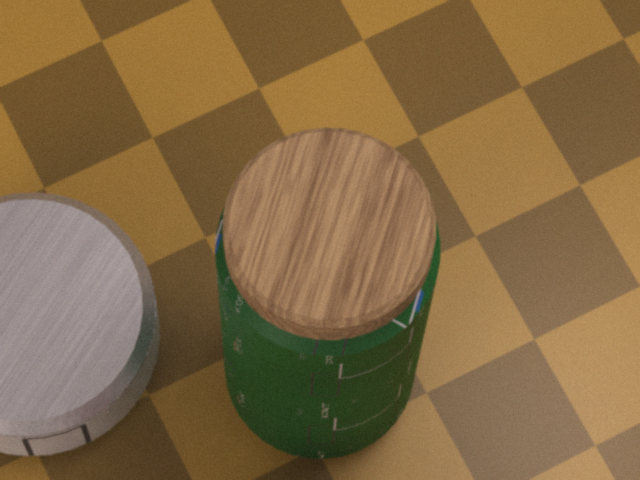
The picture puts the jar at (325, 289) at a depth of 0.584 meters.
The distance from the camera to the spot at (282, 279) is 0.585 meters.
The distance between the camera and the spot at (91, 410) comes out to 0.690 meters.
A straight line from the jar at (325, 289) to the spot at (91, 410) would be 0.137 meters long.
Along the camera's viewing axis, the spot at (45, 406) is 0.688 meters out.
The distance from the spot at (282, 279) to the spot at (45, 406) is 0.137 meters.
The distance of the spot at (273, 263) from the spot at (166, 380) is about 0.153 meters.
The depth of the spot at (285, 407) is 0.660 meters.
